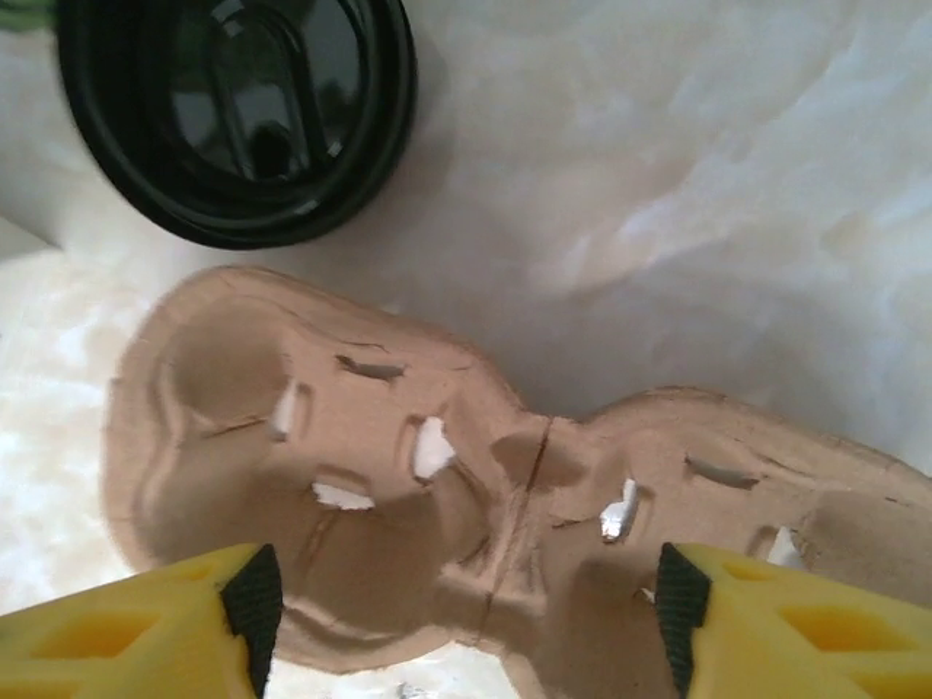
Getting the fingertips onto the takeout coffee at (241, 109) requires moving 6.1 cm to the left, 6.5 cm up and 9.9 cm forward.
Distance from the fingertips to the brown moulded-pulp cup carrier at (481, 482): 6.9 cm.
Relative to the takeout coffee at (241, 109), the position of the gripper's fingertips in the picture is lower.
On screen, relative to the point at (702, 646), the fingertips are higher.
